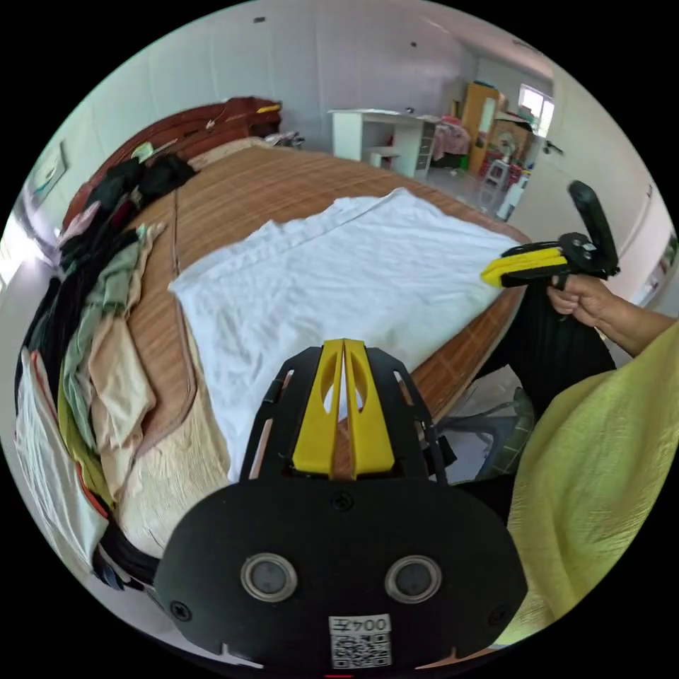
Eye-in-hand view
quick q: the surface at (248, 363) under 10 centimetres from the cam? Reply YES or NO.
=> NO
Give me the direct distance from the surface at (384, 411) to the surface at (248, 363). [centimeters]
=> 18.8
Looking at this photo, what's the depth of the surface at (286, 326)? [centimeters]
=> 25.0
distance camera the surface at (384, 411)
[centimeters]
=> 7.8
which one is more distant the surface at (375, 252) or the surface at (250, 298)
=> surface at (375, 252)
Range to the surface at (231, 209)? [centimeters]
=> 45.6
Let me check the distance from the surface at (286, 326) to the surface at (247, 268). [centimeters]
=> 15.7
